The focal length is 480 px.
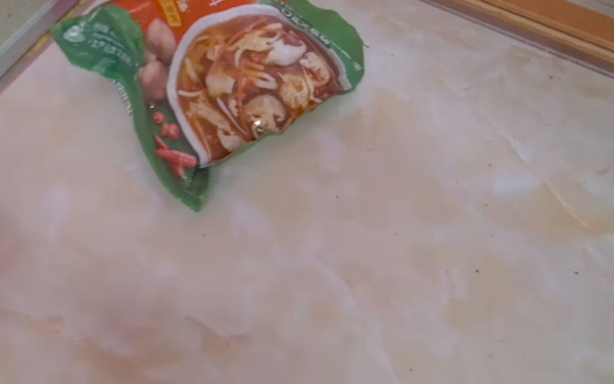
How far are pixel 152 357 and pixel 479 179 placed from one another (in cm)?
17.6

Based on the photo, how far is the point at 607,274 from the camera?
26.6cm

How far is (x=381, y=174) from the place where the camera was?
0.847 ft

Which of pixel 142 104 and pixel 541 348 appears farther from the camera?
pixel 541 348

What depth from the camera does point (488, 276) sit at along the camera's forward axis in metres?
0.249

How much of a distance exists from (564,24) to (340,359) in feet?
0.655

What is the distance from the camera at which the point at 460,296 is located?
0.240 m

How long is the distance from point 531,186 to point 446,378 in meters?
0.104

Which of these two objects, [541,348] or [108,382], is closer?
[108,382]

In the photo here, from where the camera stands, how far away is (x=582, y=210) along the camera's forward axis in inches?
10.99

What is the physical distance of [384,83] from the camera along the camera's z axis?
0.936 ft

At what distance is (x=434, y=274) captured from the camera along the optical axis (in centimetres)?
24.2

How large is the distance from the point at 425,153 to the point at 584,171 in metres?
0.076

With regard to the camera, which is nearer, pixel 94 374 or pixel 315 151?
pixel 94 374

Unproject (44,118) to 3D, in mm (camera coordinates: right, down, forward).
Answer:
(-129, -36, 218)

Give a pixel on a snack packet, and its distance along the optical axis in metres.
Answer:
[221,60], 0.241 metres

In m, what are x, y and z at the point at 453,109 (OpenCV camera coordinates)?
(0.070, -0.040, 0.289)

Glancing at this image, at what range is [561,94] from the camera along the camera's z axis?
0.311 meters
